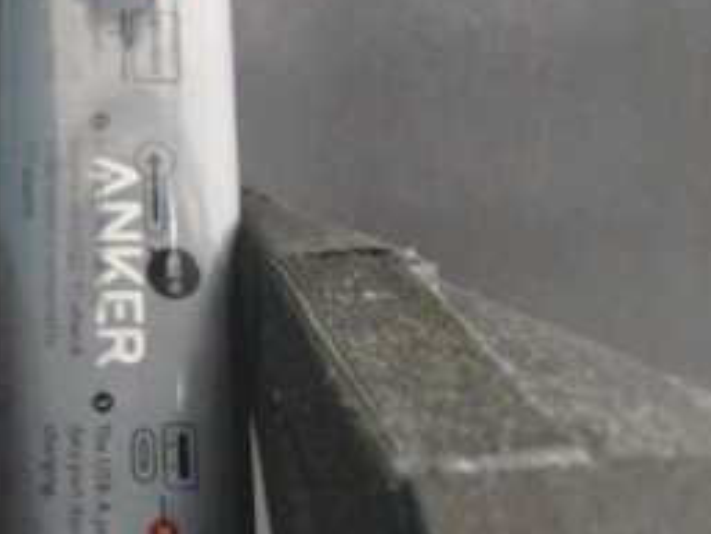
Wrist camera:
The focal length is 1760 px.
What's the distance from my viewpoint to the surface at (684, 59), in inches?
It's about 9.8 in away.

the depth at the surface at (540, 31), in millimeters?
Depth: 243 mm.

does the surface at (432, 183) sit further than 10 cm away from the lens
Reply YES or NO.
YES

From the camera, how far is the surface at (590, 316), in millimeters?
Roughly 237 mm from the viewpoint.

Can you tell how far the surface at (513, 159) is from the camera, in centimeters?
Its depth is about 23.8 cm.

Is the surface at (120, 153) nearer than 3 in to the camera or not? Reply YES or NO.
NO

